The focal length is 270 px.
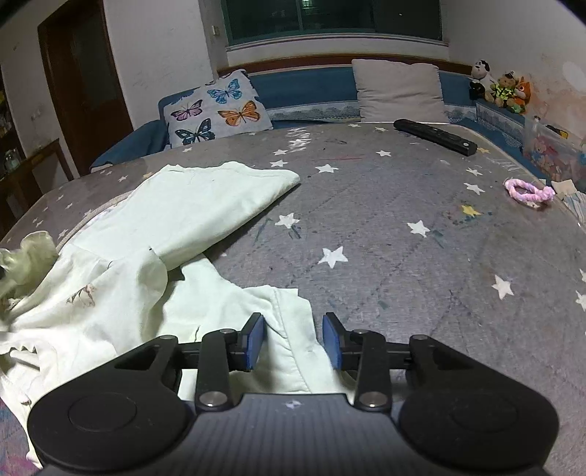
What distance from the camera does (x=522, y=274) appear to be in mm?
170

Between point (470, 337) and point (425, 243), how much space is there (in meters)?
0.094

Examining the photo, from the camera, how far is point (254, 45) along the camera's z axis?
1.831 metres

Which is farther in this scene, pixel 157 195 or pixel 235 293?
pixel 157 195

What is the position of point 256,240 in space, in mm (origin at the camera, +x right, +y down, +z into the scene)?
(-33, -12, 243)

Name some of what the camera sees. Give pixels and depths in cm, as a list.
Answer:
- butterfly pillow (216, 106): 139.2 cm
- pale green garment (190, 205): 29.6 cm
- star-patterned desk (403, 234): 22.6 cm
- blue sofa (304, 88): 152.3 cm

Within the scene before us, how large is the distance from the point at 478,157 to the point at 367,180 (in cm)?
22.4

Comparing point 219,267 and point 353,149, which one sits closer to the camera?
point 219,267

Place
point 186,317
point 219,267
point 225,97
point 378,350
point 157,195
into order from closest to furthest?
1. point 378,350
2. point 186,317
3. point 219,267
4. point 157,195
5. point 225,97

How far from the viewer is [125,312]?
0.143 m

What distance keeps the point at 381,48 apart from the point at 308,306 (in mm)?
2547

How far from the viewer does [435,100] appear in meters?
1.348

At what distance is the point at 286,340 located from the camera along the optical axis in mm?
140

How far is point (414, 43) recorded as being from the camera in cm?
170.9

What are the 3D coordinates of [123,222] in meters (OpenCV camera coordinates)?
(-0.222, -0.042, 0.306)

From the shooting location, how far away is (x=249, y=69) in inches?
68.29

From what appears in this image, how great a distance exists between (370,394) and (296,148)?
1.313ft

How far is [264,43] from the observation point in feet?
5.958
